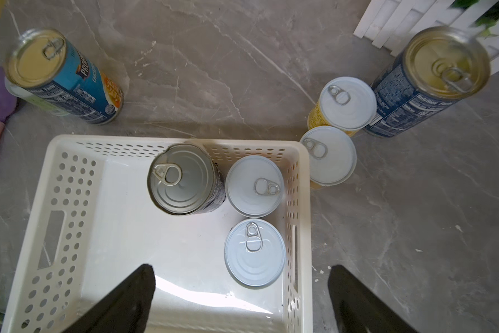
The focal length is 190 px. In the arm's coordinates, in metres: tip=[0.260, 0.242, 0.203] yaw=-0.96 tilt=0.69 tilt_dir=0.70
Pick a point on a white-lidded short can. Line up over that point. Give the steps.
White-lidded short can: pixel (255, 248)
Spot straight below the gripper: (246, 238)
Offset right in the picture ≈ 0.011 m
Offset up in the picture ≈ -0.010 m
Picture right, in the arm's axes = (cos(yaw), sin(yaw)) = (cos(-0.96), sin(-0.96)) = (0.574, -0.819)
Picture up, in the arm's axes = (-sin(yaw), cos(yaw)) = (0.819, 0.574)
Move = offset right × picture right + offset up × picture up = 0.011 × (0.574, -0.819) + (-0.010) × (0.819, 0.574) = (-0.002, -0.015) m
New position = tip + move = (0.260, 0.242) + (-0.002, -0.015) = (0.258, 0.227) m
Distance to move = √((-0.002)² + (-0.015)²) = 0.015 m
Already lined up (within 0.02 m)? 0.015 < 0.02, so yes
